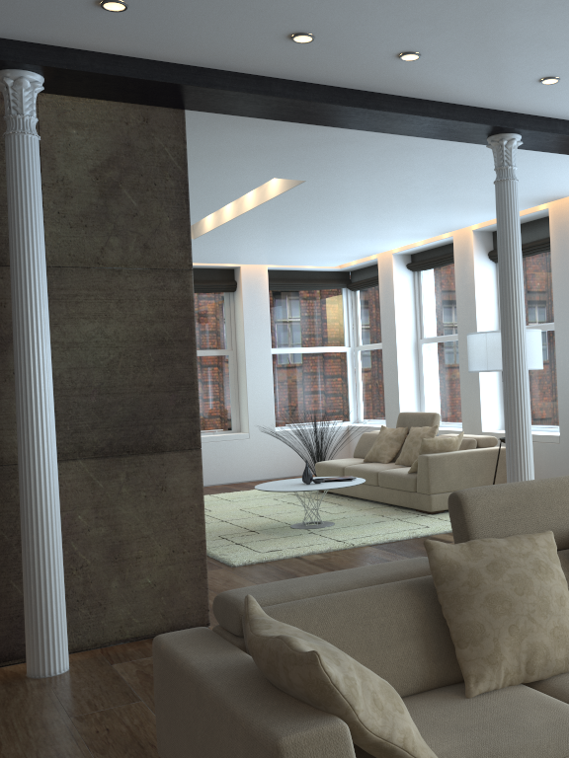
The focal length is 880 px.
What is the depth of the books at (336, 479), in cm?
823.5
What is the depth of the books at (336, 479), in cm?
826.0
